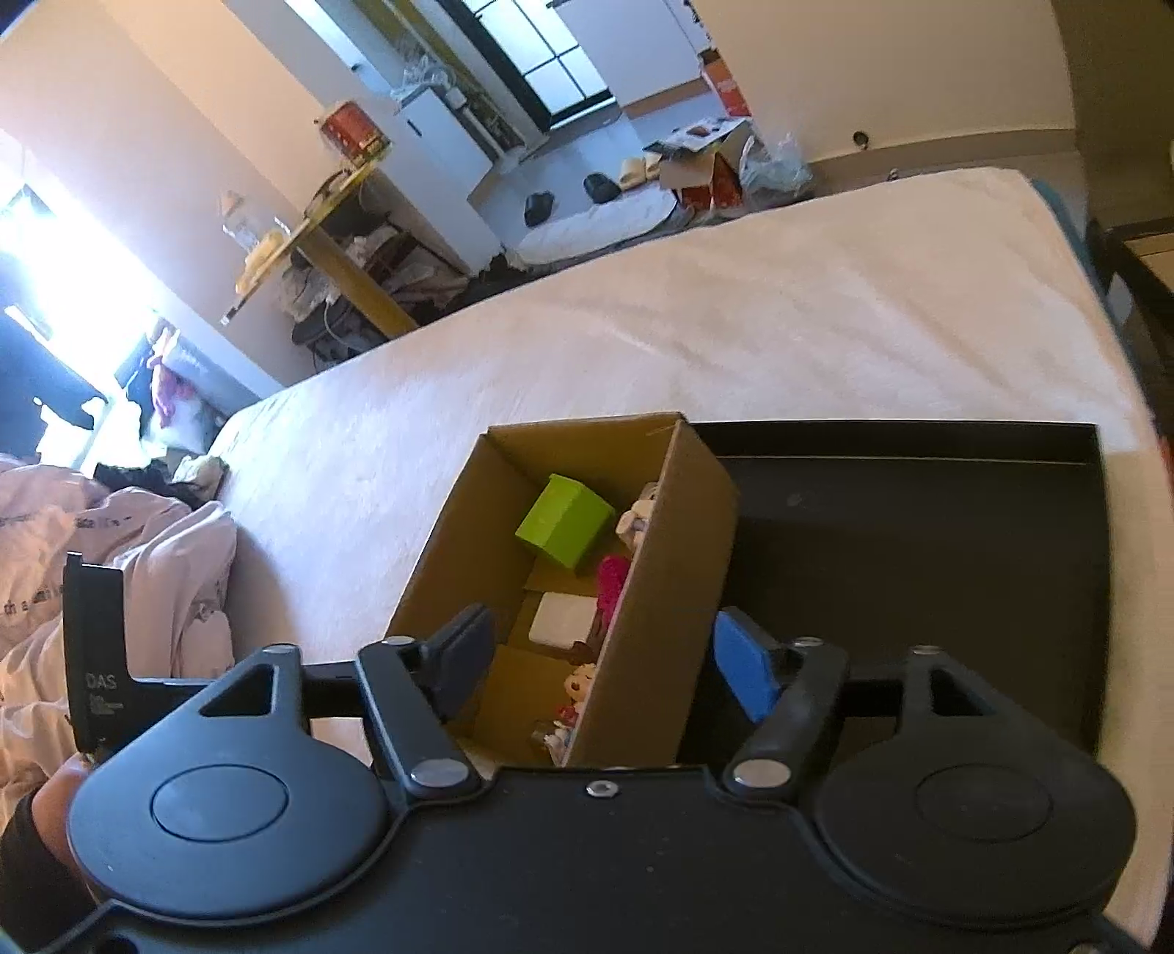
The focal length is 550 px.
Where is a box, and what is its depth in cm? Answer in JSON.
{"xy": [633, 713], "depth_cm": 22.6}
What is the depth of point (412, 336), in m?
0.780
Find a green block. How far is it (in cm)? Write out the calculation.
Position in the image: (569, 514)
Edge pixels: (546, 554), (588, 488)
Size in the image = √((588 - 546)² + (554 - 488)²) = 78 px
True size ≈ 4.8 cm
Distance = focal length · true size / size in the image = 550 · 4.8 / 78 = 33.8 cm
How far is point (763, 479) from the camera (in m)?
0.330
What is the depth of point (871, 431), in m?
0.279
